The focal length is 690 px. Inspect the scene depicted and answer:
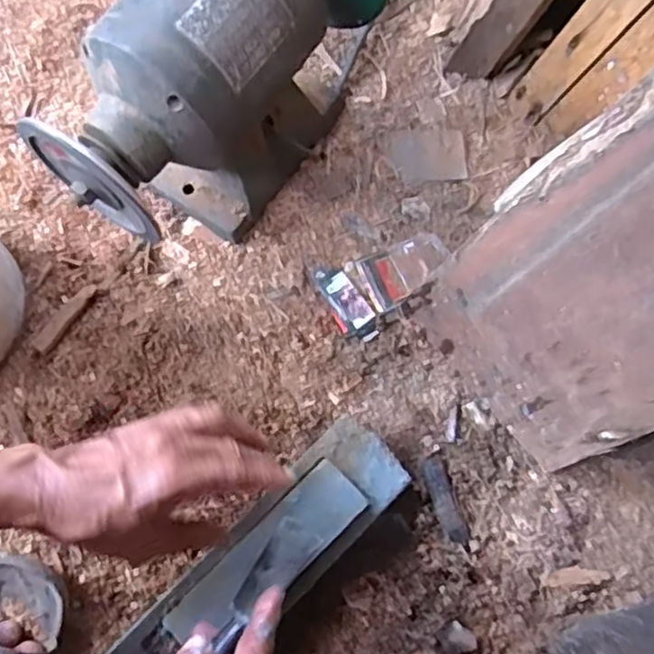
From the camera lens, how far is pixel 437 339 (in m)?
0.590

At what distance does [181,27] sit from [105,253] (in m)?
0.224

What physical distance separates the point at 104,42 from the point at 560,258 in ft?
1.116

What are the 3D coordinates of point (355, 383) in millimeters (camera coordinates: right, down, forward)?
(24, 49, 594)

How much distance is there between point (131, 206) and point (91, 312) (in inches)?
5.21

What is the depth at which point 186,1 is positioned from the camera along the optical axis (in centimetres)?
46.0

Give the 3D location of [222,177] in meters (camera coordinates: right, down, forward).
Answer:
(-0.091, -0.131, 0.602)

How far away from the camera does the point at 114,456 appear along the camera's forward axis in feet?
1.372

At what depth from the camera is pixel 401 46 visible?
0.683 m

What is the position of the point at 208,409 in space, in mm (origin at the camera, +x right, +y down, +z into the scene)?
(-83, 58, 472)

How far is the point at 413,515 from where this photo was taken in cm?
56.5

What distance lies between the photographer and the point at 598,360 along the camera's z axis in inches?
19.64

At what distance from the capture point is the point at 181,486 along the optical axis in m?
0.412

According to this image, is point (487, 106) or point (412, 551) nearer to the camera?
point (412, 551)

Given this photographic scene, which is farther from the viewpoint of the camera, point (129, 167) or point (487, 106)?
point (487, 106)

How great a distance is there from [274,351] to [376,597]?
0.724 ft

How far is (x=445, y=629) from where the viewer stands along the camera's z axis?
0.536 m

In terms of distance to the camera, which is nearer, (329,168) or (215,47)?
(215,47)

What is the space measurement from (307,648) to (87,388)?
28.2 cm

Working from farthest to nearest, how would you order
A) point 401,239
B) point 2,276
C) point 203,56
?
1. point 401,239
2. point 2,276
3. point 203,56

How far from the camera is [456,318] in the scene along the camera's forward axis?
0.567 m

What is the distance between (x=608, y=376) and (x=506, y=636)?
8.71 inches

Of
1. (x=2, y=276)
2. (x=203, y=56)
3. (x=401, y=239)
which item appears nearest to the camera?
(x=203, y=56)
